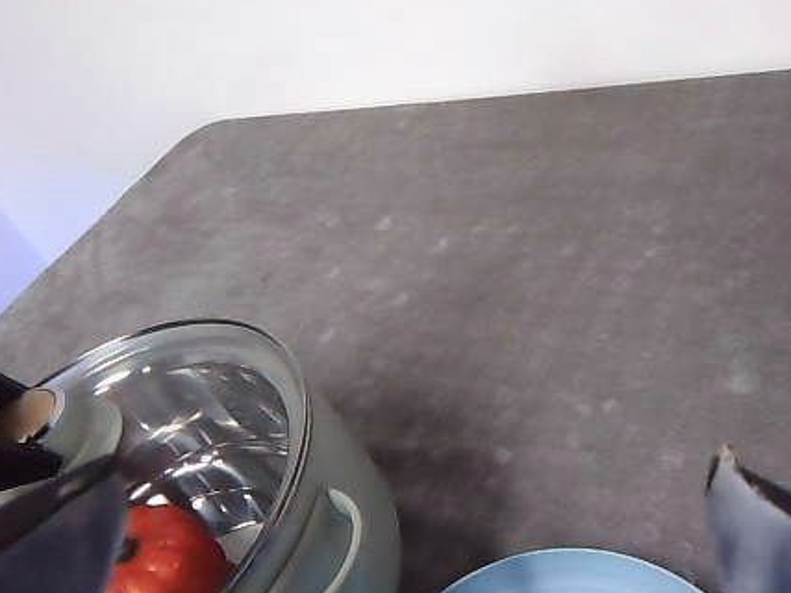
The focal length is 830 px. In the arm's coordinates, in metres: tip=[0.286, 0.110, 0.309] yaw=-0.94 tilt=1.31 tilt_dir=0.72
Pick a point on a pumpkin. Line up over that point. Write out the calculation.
Pumpkin: at (163, 567)
Where the gripper would land: below the picture
Gap right in the picture ~ -0.193 m
Gap up in the picture ~ 0.163 m
Picture right, in the arm's axes = (cos(yaw), sin(yaw)) = (cos(-0.94), sin(-0.94)) = (0.590, -0.808)
Picture up, in the arm's axes = (-sin(yaw), cos(yaw)) = (0.808, 0.590)
Move = gap right * picture right + gap up * picture up = -0.193 * (0.590, -0.808) + 0.163 * (0.808, 0.590) = (0.018, 0.252) m
Goal = tip + move = (0.286, 0.110) + (0.018, 0.252) = (0.304, 0.362) m
Length of the move = sqrt(0.018**2 + 0.252**2) = 0.253 m
Lined up already (within 0.02 m)? 0.253 >= 0.02, so no
